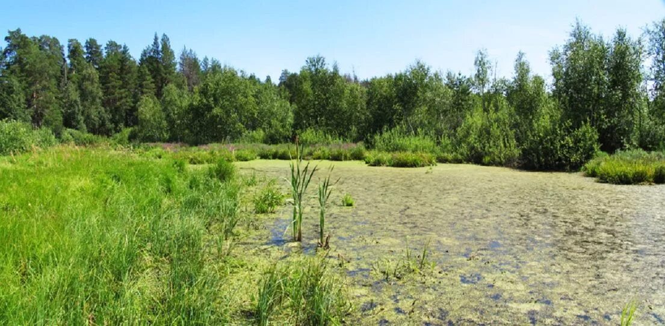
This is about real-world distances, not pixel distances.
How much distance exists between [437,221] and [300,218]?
1.79 m

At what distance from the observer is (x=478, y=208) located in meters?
5.45

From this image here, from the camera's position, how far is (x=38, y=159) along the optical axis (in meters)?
6.20

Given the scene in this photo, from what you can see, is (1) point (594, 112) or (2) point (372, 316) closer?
(2) point (372, 316)

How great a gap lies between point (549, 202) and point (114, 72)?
184ft

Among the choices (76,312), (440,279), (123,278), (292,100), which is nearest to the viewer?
(76,312)

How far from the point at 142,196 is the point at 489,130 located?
11.9m

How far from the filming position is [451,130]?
1717 centimetres

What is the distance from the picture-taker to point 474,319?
2328 millimetres

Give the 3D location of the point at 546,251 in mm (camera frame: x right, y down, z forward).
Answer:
(1925, 795, 3576)

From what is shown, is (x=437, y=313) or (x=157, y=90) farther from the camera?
(x=157, y=90)

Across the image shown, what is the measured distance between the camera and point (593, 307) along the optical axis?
2.45 m

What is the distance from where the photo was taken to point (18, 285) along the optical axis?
6.87ft

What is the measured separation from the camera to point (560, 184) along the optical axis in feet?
25.3

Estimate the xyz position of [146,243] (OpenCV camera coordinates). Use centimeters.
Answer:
(-156, 68, 332)

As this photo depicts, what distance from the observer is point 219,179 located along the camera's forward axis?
22.6 feet

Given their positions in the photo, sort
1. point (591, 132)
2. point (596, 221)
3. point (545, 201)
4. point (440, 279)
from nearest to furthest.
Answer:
point (440, 279)
point (596, 221)
point (545, 201)
point (591, 132)

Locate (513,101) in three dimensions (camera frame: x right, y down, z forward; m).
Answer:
(7.99, -2.70, 17.56)

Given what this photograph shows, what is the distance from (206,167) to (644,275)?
837cm

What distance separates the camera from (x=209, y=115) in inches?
947

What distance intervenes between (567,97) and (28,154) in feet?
48.2

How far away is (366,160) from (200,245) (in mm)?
9788

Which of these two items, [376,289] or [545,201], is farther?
[545,201]
